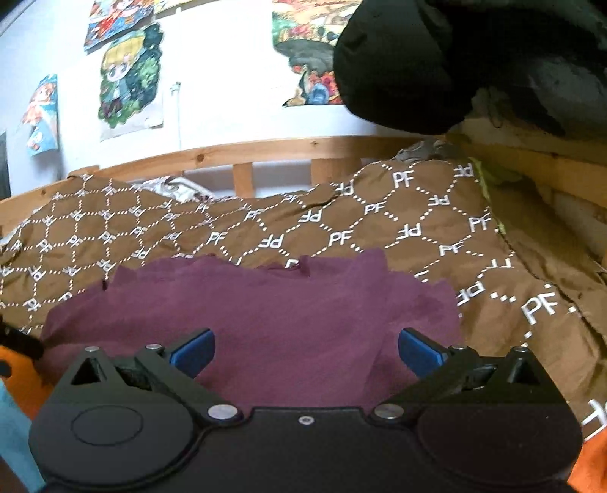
(1) Can you estimate how far the surface at (246, 57) is from the brown patterned bedspread @ (379, 223)? Measure in cm.
Solution: 58.4 cm.
(2) From the camera, how far is the brown patterned bedspread @ (379, 223)? Measure in cm.
Solution: 39.0 cm.
(3) As seen in the photo, which lies farther from the camera: the surface at (203, 480) or the surface at (103, 278)?
Solution: The surface at (103, 278).
(4) Check: the surface at (250, 94) nearer than 100 cm to camera? Return a boolean.
Solution: True
